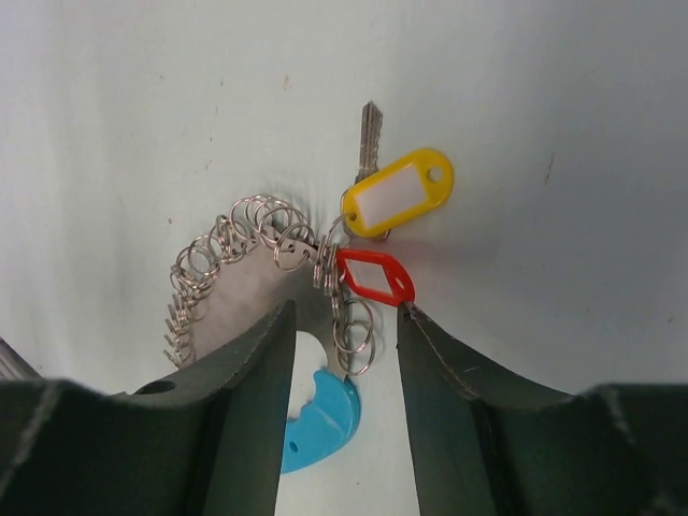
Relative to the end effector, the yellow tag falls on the right.
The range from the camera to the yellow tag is 155 mm.
